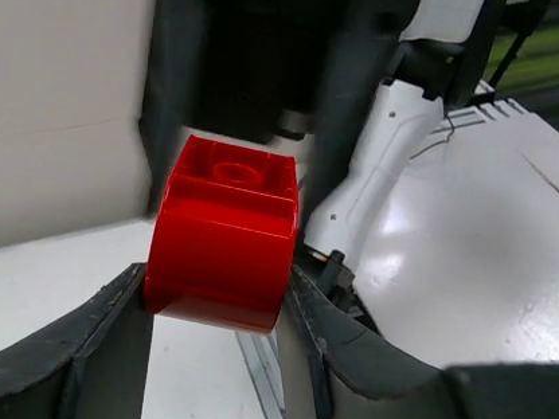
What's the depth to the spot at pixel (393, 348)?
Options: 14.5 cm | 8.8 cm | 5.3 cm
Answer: 8.8 cm
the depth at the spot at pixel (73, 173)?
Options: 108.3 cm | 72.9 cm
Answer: 72.9 cm
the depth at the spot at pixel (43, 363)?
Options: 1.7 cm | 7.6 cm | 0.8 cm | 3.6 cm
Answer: 7.6 cm
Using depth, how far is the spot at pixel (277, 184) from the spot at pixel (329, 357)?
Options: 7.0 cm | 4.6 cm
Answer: 7.0 cm
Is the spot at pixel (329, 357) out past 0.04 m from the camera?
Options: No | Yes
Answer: Yes
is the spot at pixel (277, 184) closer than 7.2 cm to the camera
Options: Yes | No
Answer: No
